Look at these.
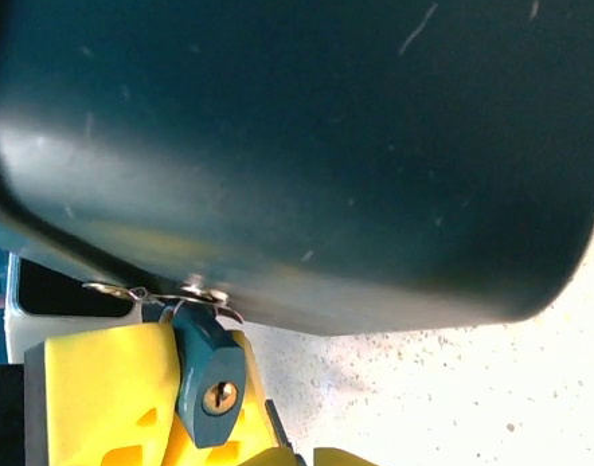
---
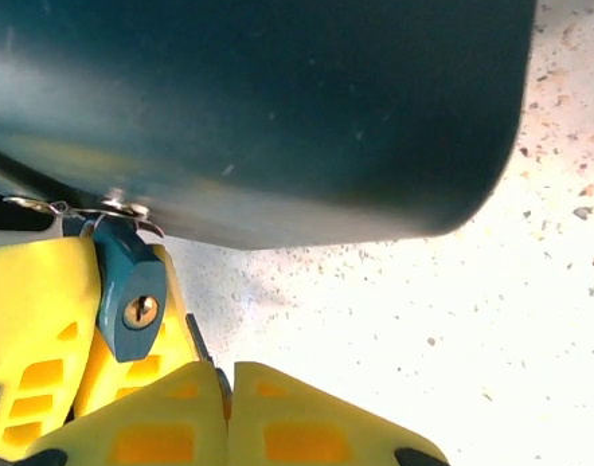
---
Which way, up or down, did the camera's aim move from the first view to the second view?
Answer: down
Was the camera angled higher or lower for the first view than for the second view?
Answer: higher
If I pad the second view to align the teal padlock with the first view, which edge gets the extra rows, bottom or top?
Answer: top
